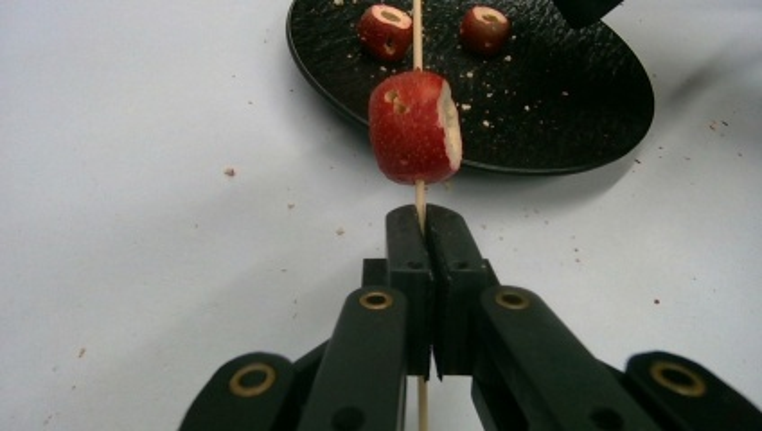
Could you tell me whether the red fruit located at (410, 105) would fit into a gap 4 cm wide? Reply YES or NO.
YES
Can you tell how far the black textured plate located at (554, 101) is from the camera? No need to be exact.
22 cm
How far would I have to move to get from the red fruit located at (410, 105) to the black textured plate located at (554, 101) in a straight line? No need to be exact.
17 cm
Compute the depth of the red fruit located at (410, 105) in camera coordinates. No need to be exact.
8 cm
